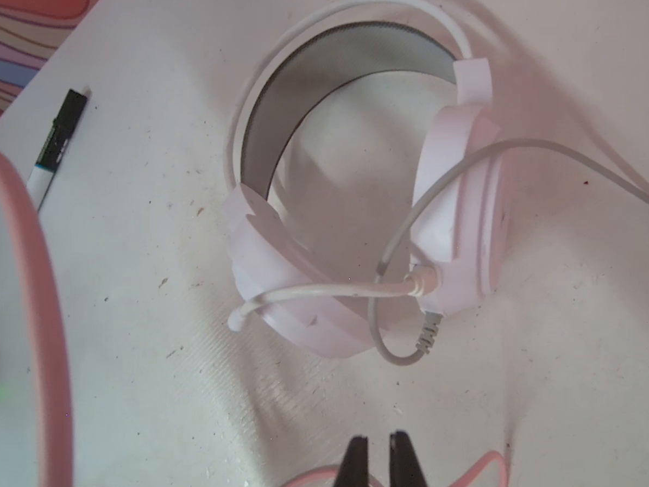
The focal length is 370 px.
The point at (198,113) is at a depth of 0.355 m.
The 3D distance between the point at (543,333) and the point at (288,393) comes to 0.172 m.
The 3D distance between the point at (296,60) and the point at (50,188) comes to 0.316 m.
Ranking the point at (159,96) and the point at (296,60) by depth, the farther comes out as the point at (159,96).
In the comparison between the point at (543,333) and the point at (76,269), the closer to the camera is the point at (543,333).
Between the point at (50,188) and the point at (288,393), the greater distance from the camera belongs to the point at (50,188).
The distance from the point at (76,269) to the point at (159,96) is 0.172 m.
